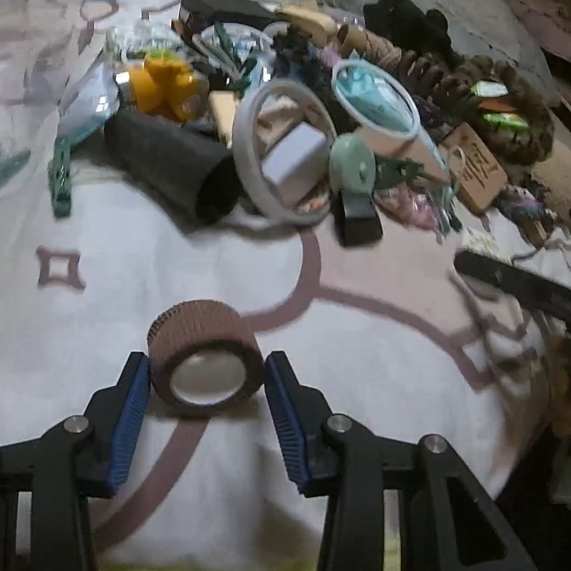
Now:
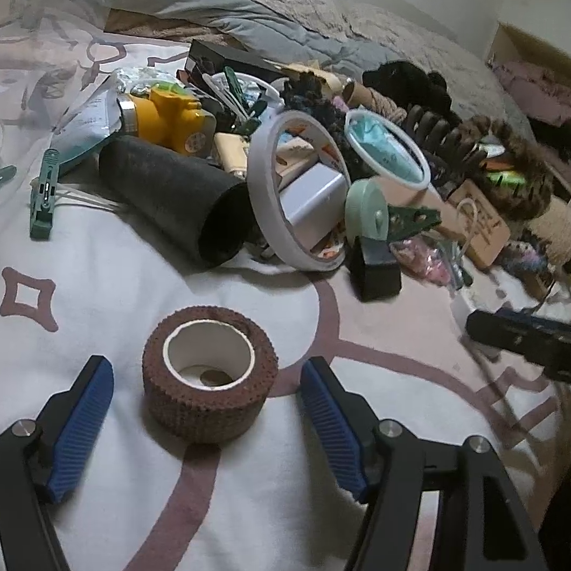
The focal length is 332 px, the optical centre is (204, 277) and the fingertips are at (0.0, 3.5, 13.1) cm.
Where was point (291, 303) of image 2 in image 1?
[277, 254]
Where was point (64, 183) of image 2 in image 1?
[77, 159]
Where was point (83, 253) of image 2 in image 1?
[100, 225]
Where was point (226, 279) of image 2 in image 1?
[222, 235]
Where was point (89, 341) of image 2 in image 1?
[113, 299]
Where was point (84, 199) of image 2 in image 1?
[96, 172]
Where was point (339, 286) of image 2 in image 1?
[323, 234]
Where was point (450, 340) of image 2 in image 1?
[428, 284]
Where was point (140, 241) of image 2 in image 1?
[148, 204]
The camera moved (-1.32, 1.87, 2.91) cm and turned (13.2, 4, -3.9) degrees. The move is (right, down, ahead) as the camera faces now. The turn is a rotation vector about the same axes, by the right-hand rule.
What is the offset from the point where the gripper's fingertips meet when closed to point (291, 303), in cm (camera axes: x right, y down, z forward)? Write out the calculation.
In image 1: (277, 254)
Lens distortion: small
Corrected for the turn = (277, 254) rotated by (-13.2, -4, 3.9) degrees = (252, 335)
Parallax in x = 252 − 291 = -39 px
Pixels from centre = 252 − 204 = 48 px
Depth = (focal length × move right − pixels from centre × move ahead) ÷ parallax = (332 × (-1.32) − 48 × 2.91) ÷ (-39) = (-438.24 − 139.68) ÷ (-39) = -577.92 ÷ (-39) = 14.8 cm
Right of the camera = (x − centre x) × depth ÷ focal length = (291 − 204) × 14.8 ÷ 332 = 3.9 cm
Down from the camera = (y − centre y) × depth ÷ focal length = (303 − 277) × 14.8 ÷ 332 = 1.2 cm
From the fingertips = (right, down, depth) − fingertips = (3.9, 1.2, 14.8) − (0.0, 3.5, 13.1) = (3.9, -2.3, 1.7) cm
Between the fingers? no
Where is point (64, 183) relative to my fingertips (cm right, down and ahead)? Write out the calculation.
In image 1: (77, 159)
Lens distortion: too large to triangulate
Depth ≈ 18.4 cm
Right of the camera ≈ -8.5 cm
Down from the camera ≈ -5.7 cm
From the fingertips = (right, down, depth) − fingertips = (-8.5, -5.7, 18.4) − (0.0, 3.5, 13.1) = (-8.5, -9.2, 5.3) cm
Between the fingers? no
